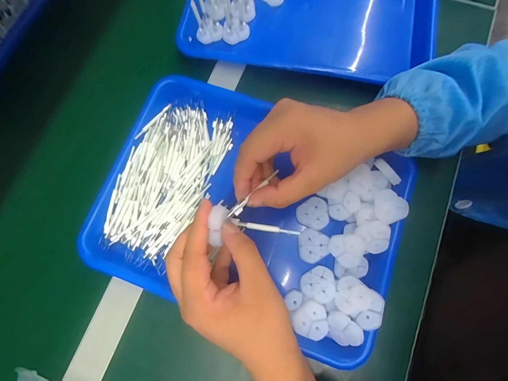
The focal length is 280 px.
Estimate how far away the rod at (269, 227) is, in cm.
25.0
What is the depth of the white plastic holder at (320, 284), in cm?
30.0
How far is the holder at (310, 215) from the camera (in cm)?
32.0
